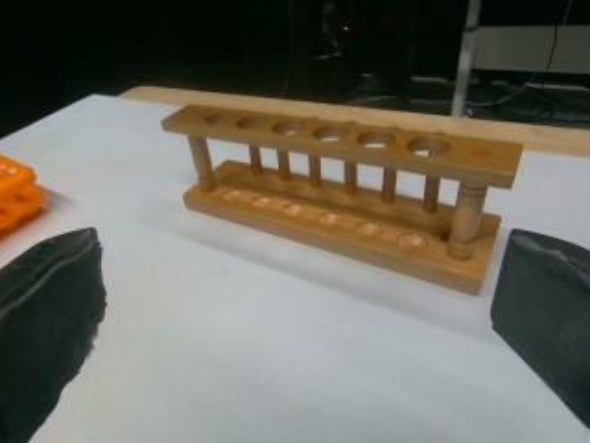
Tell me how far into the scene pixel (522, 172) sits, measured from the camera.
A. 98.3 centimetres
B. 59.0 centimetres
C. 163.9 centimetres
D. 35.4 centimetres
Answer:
D.
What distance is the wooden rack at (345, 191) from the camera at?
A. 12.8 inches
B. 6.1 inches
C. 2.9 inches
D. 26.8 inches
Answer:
A.
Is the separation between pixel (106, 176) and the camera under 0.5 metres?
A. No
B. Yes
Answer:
B.
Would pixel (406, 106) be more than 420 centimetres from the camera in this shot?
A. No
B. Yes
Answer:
A.
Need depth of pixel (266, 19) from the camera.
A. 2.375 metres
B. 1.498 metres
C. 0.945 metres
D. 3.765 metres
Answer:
B.
